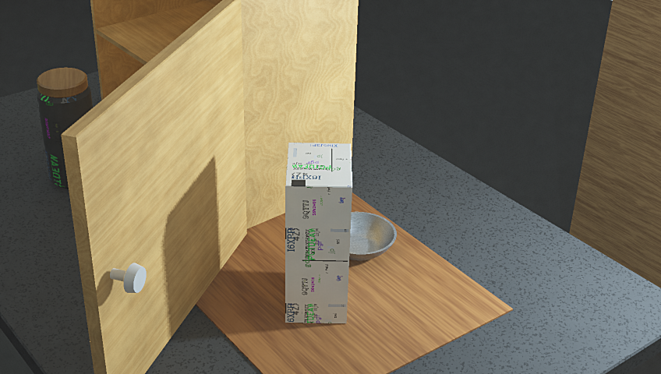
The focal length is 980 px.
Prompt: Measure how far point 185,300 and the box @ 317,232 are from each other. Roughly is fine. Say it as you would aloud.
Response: Seventeen centimetres.

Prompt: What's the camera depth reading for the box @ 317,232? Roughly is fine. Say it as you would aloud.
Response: One hundred two centimetres.

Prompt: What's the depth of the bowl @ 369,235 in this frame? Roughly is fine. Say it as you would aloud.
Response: One hundred twenty-two centimetres.

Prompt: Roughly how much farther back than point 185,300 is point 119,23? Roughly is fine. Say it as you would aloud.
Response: Thirty-one centimetres.

